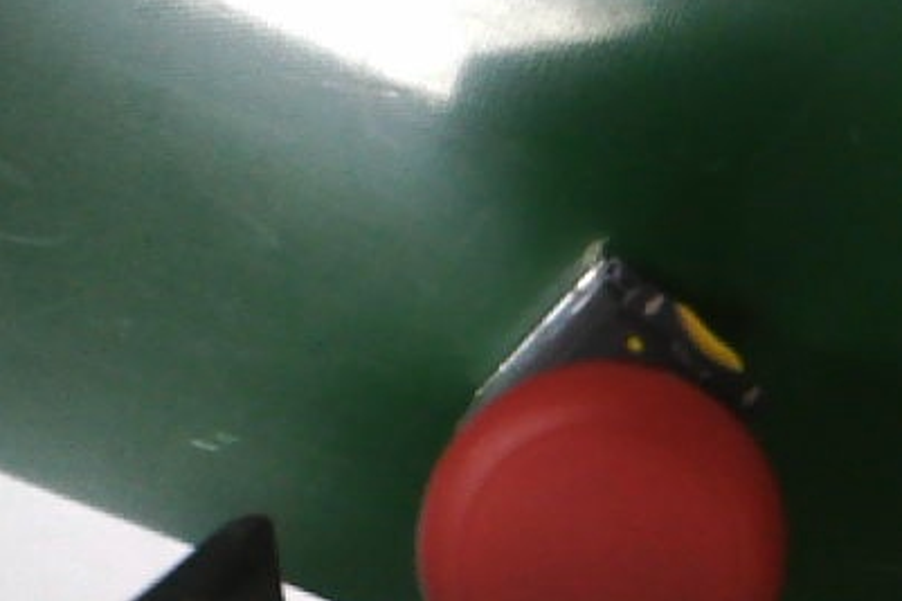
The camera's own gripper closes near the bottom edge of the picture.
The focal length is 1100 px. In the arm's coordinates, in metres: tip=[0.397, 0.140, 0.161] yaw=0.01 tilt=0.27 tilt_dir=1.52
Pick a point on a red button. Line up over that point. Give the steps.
Red button: at (601, 523)
Spot straight below the gripper: (630, 593)
Offset right in the image ≈ -0.002 m
Offset up in the image ≈ 0.008 m
Image right, in the arm's axes = (cos(yaw), sin(yaw)) = (cos(0.01), sin(0.01)) = (1.000, 0.010)
Image up, in the arm's axes = (-sin(yaw), cos(yaw)) = (-0.010, 1.000)
Move = offset right · image right + offset up · image up = -0.002 · (1.000, 0.010) + 0.008 · (-0.010, 1.000) = (-0.002, 0.008) m
Goal = tip + move = (0.397, 0.140) + (-0.002, 0.008) = (0.395, 0.148) m
Length of the move = √((-0.002)² + 0.008²) = 0.008 m
Already lined up (within 0.02 m)? 0.008 < 0.02, so yes
